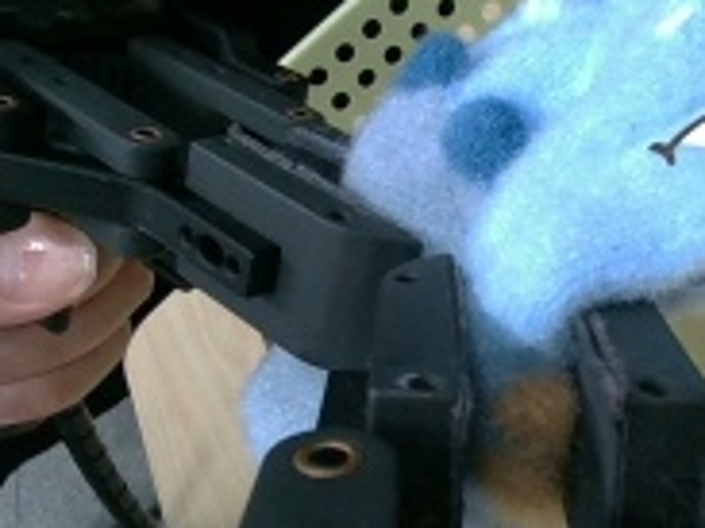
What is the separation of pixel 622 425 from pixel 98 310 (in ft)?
0.516

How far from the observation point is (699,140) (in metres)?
0.085

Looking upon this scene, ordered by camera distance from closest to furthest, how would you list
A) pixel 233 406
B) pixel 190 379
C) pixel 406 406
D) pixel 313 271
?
pixel 406 406, pixel 313 271, pixel 233 406, pixel 190 379

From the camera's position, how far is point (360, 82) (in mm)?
365

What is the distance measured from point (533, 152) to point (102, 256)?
3.45 inches

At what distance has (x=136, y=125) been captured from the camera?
13.5cm

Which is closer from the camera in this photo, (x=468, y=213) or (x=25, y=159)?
(x=468, y=213)

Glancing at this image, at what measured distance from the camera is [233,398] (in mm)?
391

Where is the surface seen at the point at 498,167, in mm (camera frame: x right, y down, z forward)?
(18, -12, 102)

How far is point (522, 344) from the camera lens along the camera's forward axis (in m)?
0.090

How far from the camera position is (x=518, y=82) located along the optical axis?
0.352 ft

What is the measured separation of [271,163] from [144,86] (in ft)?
0.174

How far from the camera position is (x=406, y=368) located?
0.250ft

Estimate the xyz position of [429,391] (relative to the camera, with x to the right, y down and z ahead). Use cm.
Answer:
(0.7, 1.1, 7.4)

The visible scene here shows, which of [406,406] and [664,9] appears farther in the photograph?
[664,9]

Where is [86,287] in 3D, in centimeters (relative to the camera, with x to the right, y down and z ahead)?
(-4.8, 0.4, 15.5)

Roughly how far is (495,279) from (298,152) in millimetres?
65

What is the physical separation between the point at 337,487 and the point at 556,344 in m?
0.035

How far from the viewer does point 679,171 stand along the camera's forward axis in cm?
8.5

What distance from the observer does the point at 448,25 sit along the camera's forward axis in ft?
1.183

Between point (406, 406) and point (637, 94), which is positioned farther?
point (637, 94)

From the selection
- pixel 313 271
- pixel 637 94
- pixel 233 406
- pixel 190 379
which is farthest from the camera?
pixel 190 379

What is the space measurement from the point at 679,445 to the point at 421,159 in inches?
2.06
